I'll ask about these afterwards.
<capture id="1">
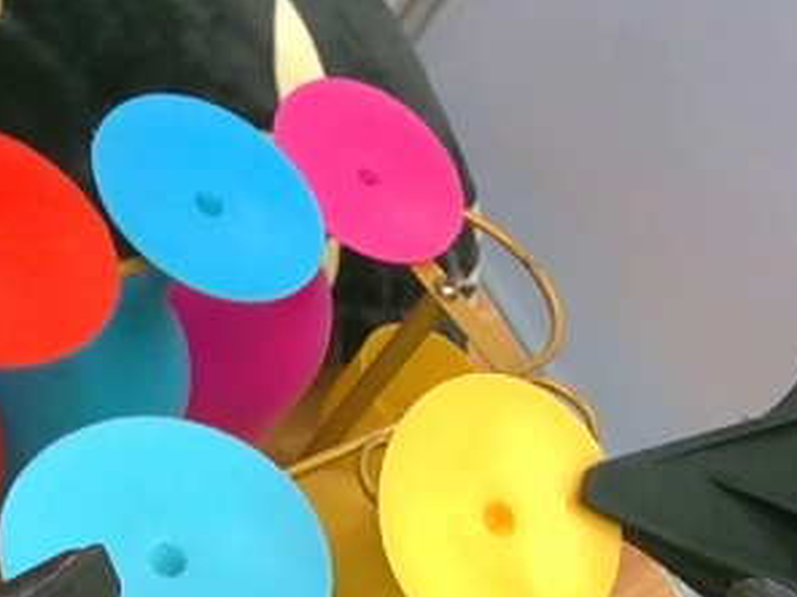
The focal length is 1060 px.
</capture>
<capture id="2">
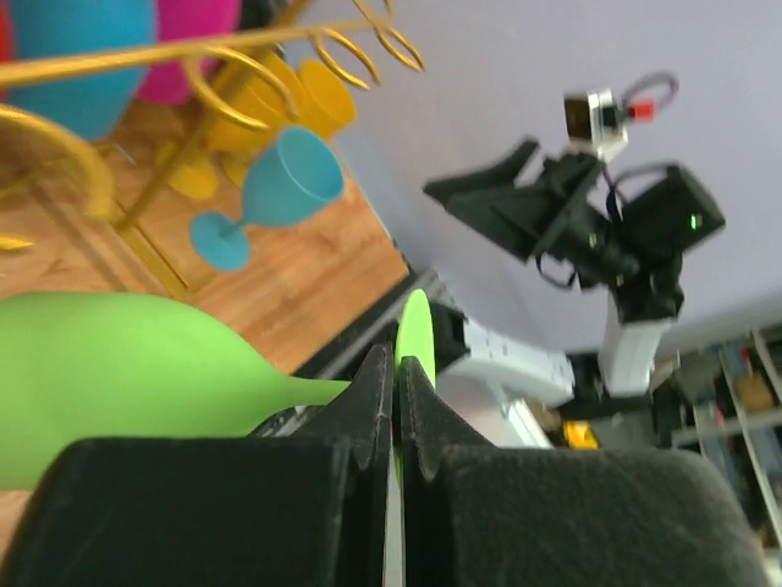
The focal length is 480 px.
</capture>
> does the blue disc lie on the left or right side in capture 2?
Left.
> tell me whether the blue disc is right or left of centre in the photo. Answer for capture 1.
Left.
